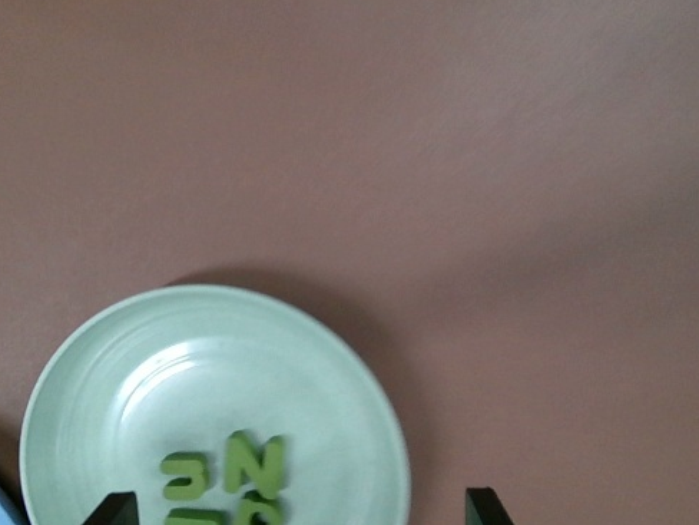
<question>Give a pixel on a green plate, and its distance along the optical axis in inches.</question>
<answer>(323, 377), 11.1 in</answer>
